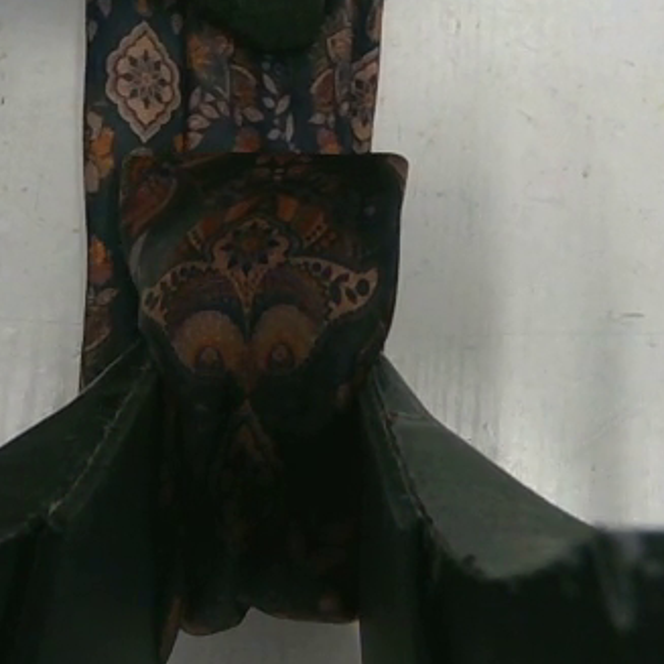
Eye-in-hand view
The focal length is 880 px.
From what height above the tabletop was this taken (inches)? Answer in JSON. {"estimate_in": 6.5}
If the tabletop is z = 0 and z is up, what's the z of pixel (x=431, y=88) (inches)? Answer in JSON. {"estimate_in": 0.0}
